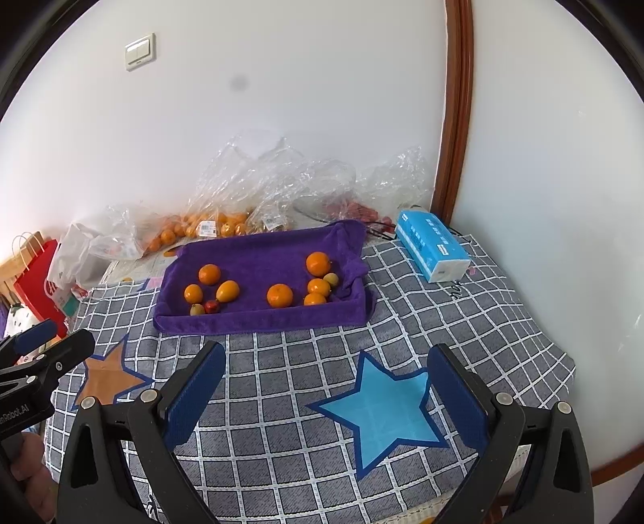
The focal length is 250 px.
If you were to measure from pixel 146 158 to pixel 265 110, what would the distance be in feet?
1.081

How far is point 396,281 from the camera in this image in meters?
0.418

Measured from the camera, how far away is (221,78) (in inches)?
15.23

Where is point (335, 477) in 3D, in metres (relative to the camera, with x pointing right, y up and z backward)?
(0.009, -0.218, -0.201)

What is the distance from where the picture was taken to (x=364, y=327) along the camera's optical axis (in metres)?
0.356

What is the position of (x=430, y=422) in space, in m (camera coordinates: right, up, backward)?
(0.125, -0.176, -0.241)

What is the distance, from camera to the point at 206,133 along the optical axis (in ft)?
1.526

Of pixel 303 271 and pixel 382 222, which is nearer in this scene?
pixel 303 271

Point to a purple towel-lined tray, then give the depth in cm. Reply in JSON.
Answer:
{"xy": [257, 320], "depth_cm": 33.6}

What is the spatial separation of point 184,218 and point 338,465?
1.897 feet

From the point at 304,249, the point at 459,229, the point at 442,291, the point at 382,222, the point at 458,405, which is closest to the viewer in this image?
the point at 458,405

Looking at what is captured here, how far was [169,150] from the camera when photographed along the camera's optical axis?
46.3 cm

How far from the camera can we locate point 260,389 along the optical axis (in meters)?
0.284

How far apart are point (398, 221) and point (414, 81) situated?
1.253 ft

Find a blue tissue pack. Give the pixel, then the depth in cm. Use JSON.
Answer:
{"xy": [432, 246], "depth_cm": 39.9}

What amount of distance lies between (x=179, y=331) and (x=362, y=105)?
60.2cm

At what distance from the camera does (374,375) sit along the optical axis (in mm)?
296

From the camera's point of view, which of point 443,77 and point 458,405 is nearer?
point 458,405

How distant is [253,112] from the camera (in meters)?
0.460
